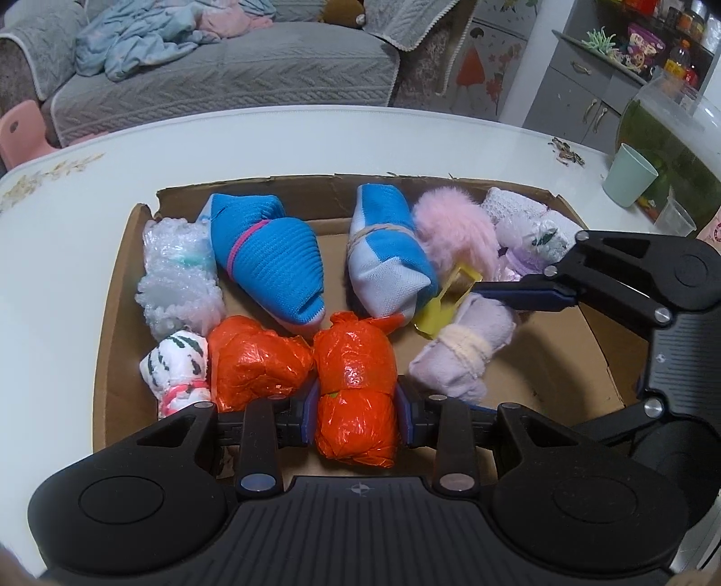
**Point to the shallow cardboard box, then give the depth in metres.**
<599, 342>, 0.219 m

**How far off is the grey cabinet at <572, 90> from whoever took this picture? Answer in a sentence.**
Its depth is about 0.973 m.

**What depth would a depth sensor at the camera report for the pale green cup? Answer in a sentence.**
I'd estimate 0.346 m.

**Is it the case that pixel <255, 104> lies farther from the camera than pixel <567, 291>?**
yes

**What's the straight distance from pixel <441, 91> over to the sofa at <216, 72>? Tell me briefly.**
approx 0.804 m

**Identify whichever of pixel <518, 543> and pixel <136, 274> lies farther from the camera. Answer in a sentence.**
The farther one is pixel <136, 274>.

